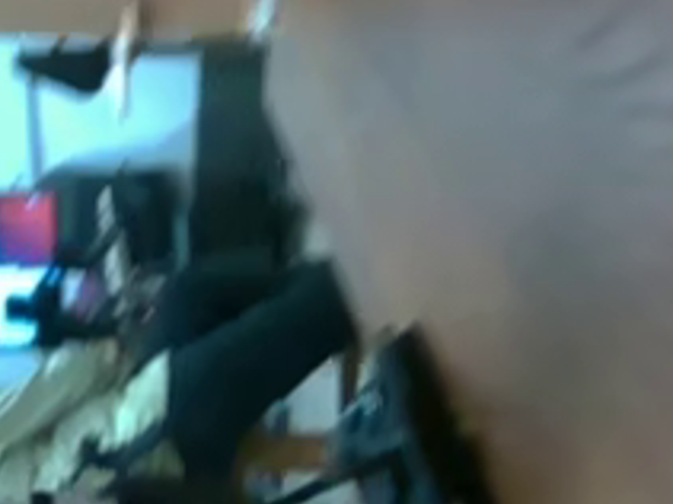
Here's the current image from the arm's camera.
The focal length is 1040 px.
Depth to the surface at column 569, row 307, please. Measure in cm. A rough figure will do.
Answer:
Somewhere near 39 cm.
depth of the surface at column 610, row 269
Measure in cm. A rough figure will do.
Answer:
The camera is 37 cm from the surface at column 610, row 269.
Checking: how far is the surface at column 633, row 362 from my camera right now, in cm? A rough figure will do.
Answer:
Roughly 35 cm from the viewpoint.
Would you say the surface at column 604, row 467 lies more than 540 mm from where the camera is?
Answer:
No.
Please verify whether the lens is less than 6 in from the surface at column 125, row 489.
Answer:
No.
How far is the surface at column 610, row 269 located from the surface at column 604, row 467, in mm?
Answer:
I'd say 65 mm.
